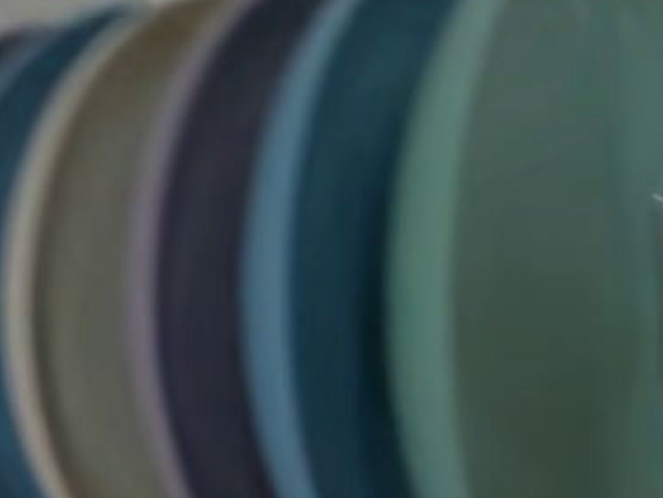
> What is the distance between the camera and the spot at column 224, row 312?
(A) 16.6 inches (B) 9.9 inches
(B) 9.9 inches
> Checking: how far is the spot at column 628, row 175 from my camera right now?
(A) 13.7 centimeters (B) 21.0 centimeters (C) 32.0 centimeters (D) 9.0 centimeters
(C) 32.0 centimeters
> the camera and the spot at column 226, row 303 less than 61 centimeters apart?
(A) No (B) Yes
(B) Yes
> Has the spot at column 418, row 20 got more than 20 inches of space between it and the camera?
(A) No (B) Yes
(A) No
